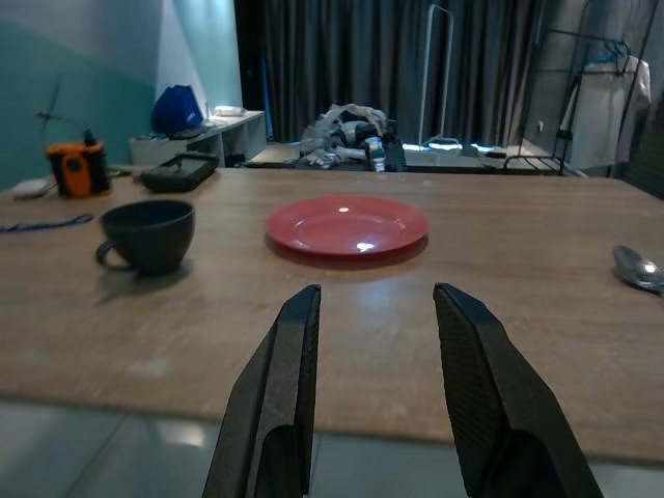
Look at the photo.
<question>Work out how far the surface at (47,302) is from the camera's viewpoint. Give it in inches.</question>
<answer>15.2</answer>
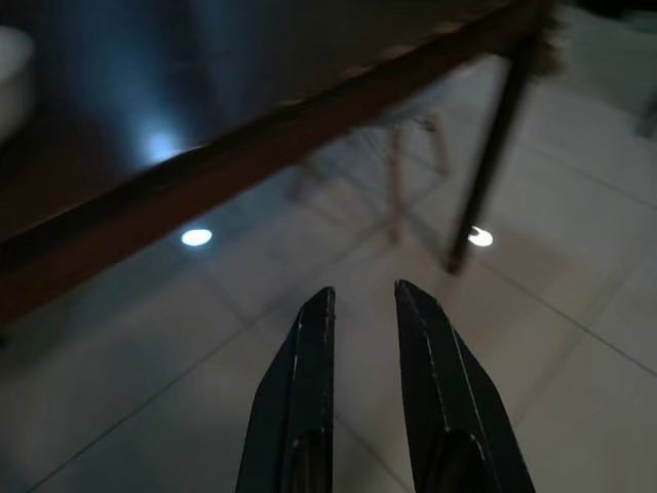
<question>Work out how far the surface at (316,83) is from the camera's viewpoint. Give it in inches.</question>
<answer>14.7</answer>
